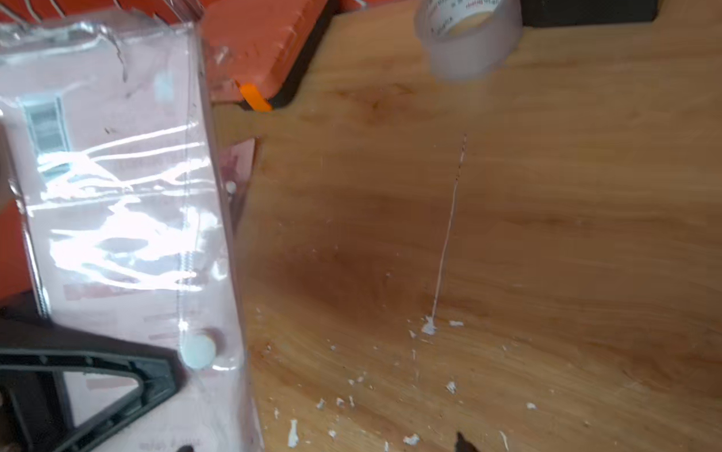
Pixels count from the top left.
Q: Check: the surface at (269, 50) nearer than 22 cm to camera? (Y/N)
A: N
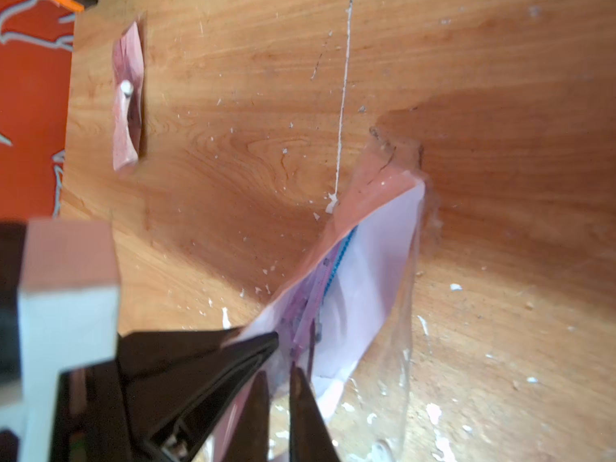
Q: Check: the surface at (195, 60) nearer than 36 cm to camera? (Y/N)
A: Y
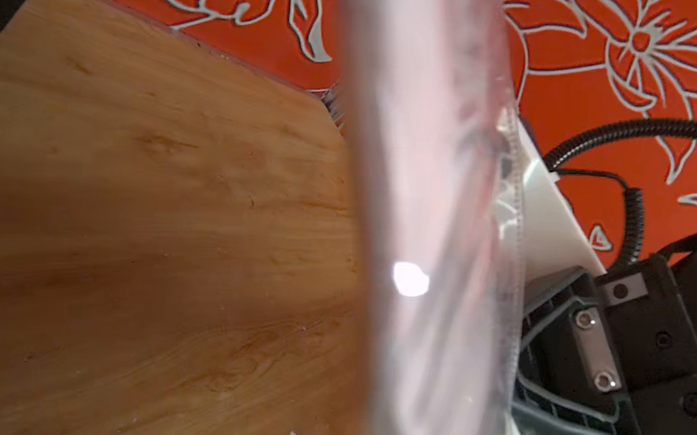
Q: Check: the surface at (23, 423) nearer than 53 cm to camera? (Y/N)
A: Y
